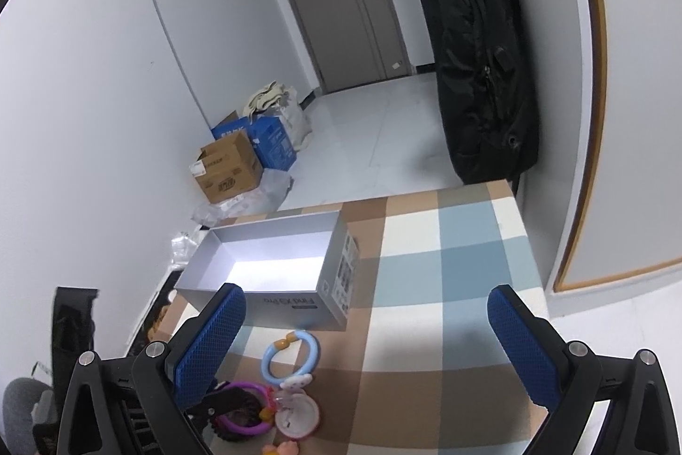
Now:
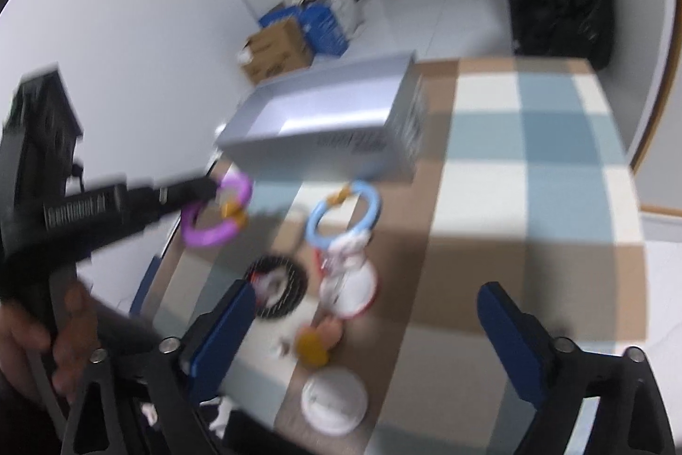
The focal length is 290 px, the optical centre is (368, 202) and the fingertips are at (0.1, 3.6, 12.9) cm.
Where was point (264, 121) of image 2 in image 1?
[216, 263]
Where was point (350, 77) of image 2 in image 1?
[288, 230]
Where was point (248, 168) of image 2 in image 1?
[203, 310]
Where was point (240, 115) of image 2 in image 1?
[194, 261]
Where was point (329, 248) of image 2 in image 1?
[279, 386]
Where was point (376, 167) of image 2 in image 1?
[314, 319]
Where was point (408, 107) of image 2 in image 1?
[337, 265]
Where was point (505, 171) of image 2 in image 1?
[424, 313]
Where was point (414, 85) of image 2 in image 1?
[342, 242]
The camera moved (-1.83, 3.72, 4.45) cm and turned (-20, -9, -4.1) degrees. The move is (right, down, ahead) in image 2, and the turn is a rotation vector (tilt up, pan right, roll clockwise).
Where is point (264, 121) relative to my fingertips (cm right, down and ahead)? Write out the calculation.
Same point in image 1: (216, 263)
Lens distortion: too large to triangulate
Estimated depth ≈ 30.3 cm
Right of the camera ≈ -11.7 cm
Down from the camera ≈ -9.1 cm
From the fingertips = (right, down, depth) - fingertips = (-11.7, -9.1, 30.3) - (0.1, 3.6, 12.9) = (-11.8, -12.7, 17.4) cm
Would the fingertips close on that exact spot? no
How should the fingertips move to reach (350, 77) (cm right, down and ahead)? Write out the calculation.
Same point in image 1: (288, 230)
Lens distortion: too large to triangulate
Estimated depth ≈ 25.5 cm
Right of the camera ≈ -1.7 cm
Down from the camera ≈ -11.7 cm
From the fingertips = (right, down, depth) - fingertips = (-1.7, -11.7, 25.5) - (0.1, 3.6, 12.9) = (-1.8, -15.3, 12.6) cm
Would the fingertips close on that exact spot? no
